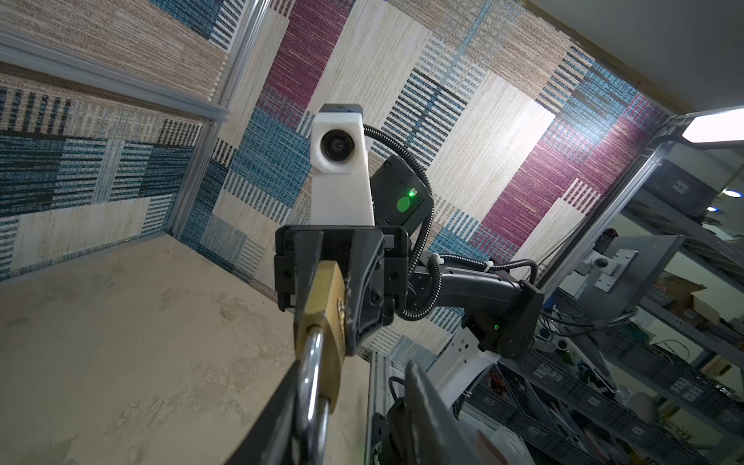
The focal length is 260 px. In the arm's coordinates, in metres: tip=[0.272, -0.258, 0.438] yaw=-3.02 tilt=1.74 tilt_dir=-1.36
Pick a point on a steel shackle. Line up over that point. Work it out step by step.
Steel shackle: pixel (314, 383)
Spot straight below the gripper: (346, 390)
Offset right in the image: about -0.017 m
Offset up in the image: about -0.014 m (as if seen from straight overhead; perspective puts the point's pixel above the landing spot)
Image right, in the arm's axes = (cos(yaw), sin(yaw)) = (cos(-3.02), sin(-3.02)) = (-0.993, -0.121)
Image up, in the arm's axes = (-sin(yaw), cos(yaw)) = (0.121, -0.993)
Move = offset right * image right + offset up * image up = -0.017 * (-0.993, -0.121) + (-0.014) * (0.121, -0.993) = (0.015, 0.016) m
Goal = tip + move = (0.272, -0.258) + (0.015, 0.016) = (0.287, -0.242) m
Length of the move = sqrt(0.015^2 + 0.016^2) = 0.022 m
Lined up before moving (within 0.02 m)? 0.022 >= 0.02, so no
